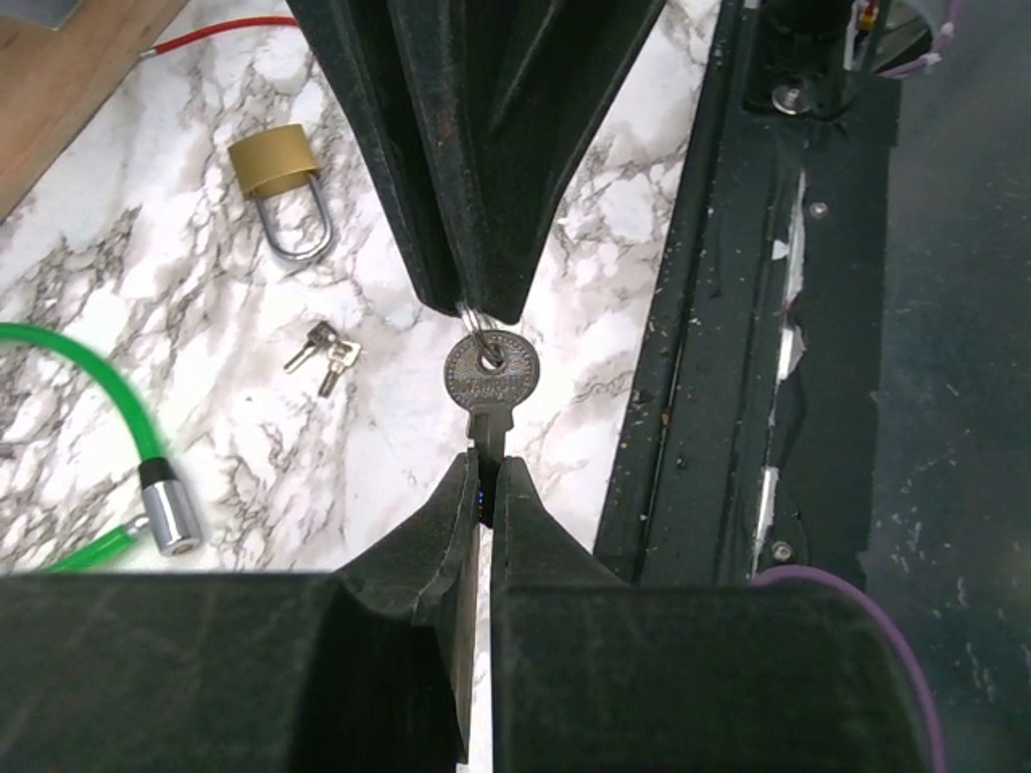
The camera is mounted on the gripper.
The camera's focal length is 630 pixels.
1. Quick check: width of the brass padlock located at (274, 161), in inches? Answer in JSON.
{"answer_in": 1.9}
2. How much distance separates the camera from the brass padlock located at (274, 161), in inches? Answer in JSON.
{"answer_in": 17.6}
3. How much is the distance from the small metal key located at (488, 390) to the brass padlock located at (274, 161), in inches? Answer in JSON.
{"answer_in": 15.1}
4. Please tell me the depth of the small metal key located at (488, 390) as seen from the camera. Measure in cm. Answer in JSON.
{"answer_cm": 14.5}
